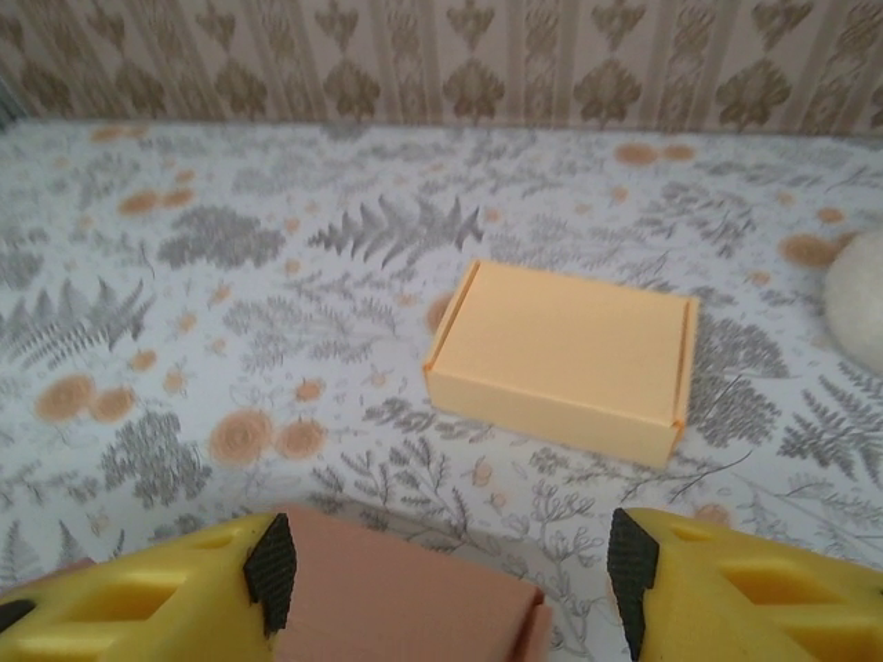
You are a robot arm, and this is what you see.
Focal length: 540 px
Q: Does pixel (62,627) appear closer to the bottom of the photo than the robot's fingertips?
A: yes
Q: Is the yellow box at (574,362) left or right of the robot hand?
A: right
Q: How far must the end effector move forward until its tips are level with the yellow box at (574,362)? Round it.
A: 8 in
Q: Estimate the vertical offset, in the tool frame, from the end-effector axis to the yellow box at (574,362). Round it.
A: down 3 in
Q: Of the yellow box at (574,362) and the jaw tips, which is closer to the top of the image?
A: the yellow box at (574,362)
